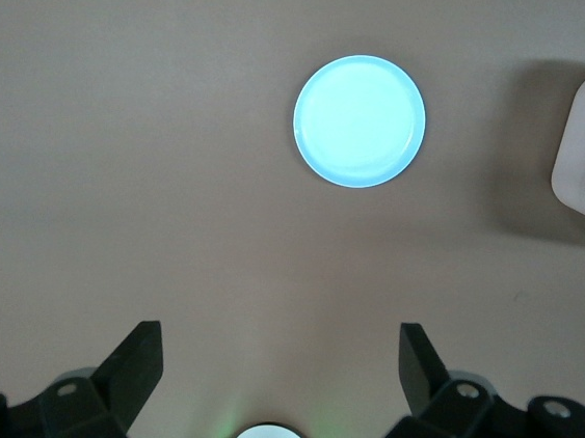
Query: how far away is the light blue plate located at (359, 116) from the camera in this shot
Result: 58.3 cm
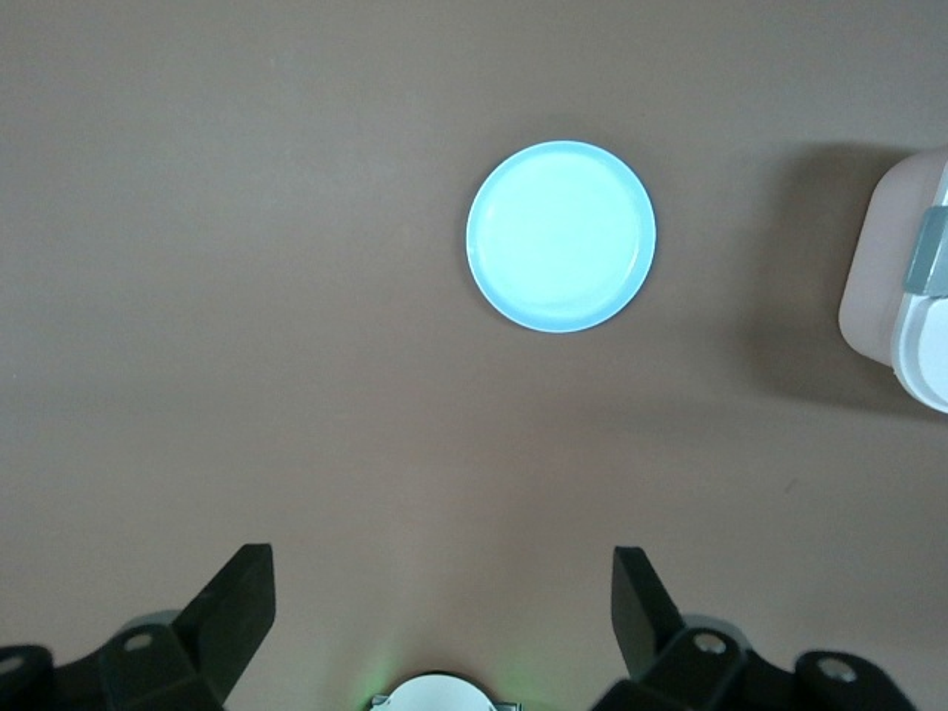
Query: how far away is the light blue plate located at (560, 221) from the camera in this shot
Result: 57.6 cm
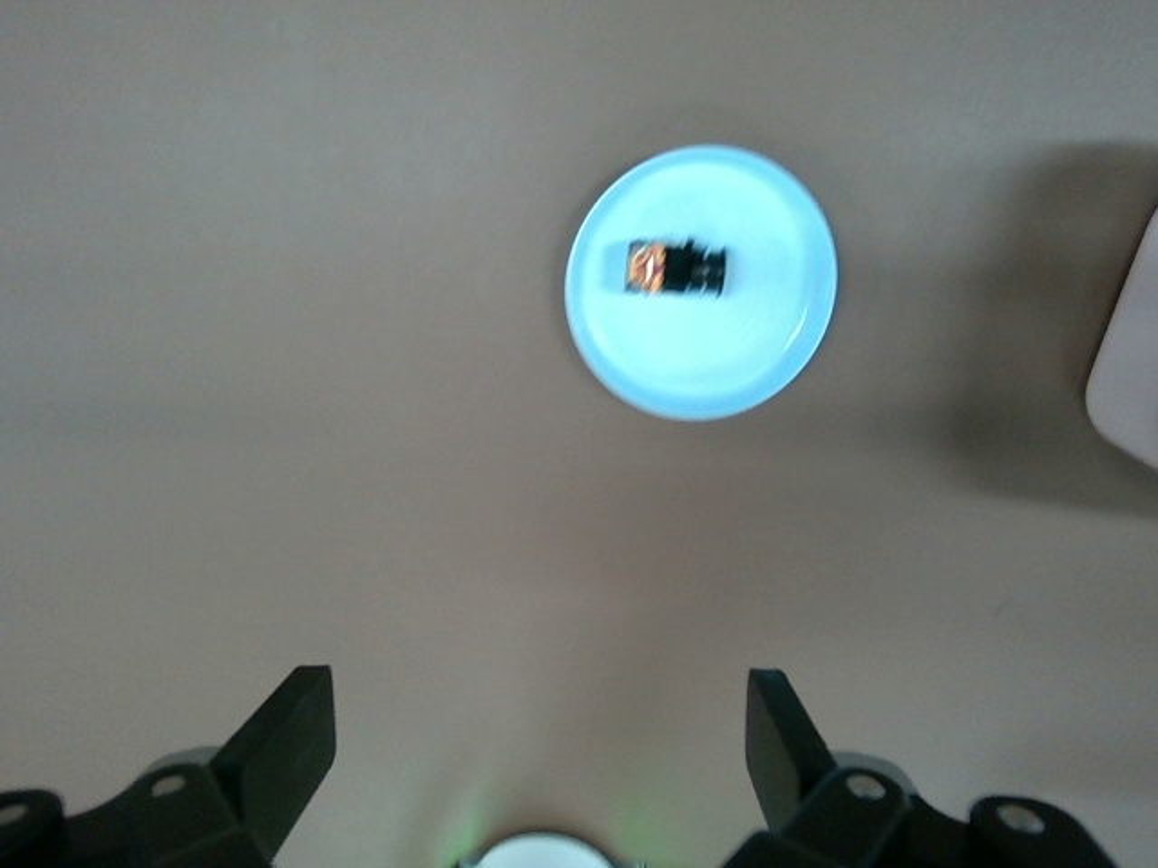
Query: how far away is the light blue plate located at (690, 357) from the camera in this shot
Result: 51.7 cm
